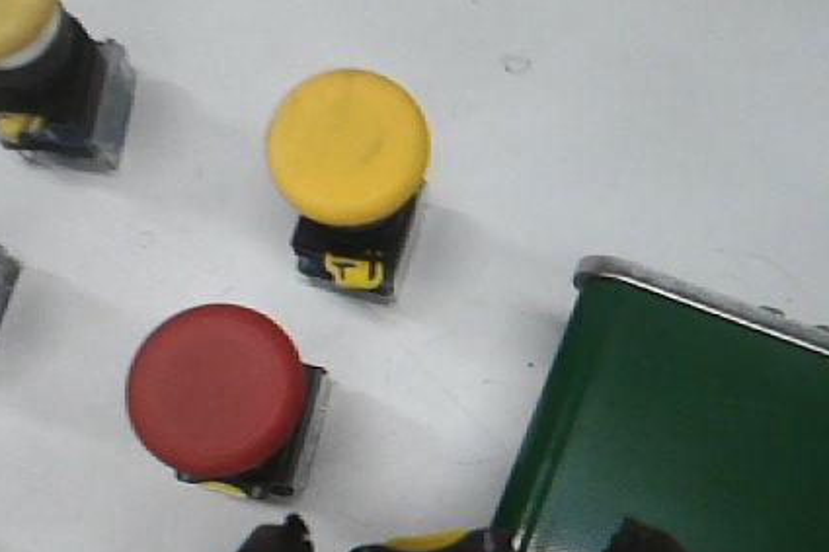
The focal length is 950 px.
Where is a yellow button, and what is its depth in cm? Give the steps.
Pixel: (348, 135)
Edges: (292, 202), (405, 89)
Span in pixels = sqrt((405 - 292)^2 + (202 - 89)^2) = 160 px
Real span: about 3.8 cm
Distance from the camera = focal length * real span / span in pixels = 950 * 3.8 / 160 = 22.6 cm
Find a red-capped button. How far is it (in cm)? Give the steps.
Pixel: (217, 379)
Edges: (154, 452), (278, 327)
Span in pixels = sqrt((278 - 154)^2 + (452 - 327)^2) = 176 px
Real span: about 3.7 cm
Distance from the camera = focal length * real span / span in pixels = 950 * 3.7 / 176 = 20.0 cm
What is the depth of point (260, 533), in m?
0.120
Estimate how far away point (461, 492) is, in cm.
28.0
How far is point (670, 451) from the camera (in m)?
0.213
